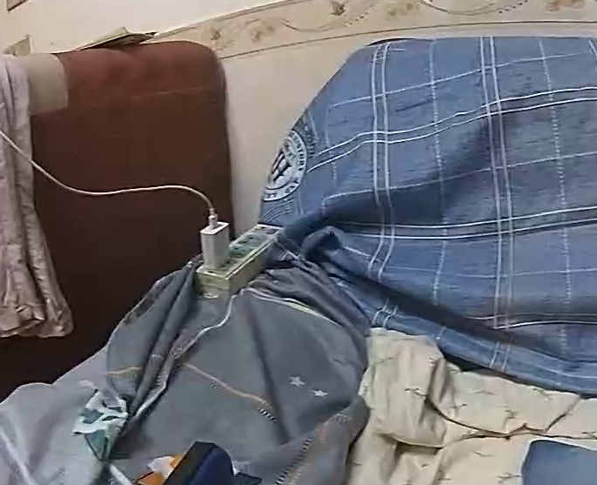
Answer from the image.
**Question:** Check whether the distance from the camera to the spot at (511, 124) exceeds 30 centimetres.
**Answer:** Yep.

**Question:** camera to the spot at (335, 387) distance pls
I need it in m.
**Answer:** Roughly 0.592 metres.

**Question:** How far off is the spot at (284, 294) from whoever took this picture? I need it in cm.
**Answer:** Roughly 71.7 centimetres.

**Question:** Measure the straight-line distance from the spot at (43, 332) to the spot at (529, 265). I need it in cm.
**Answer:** Roughly 66.7 centimetres.

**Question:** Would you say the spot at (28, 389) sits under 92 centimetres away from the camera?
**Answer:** Yep.

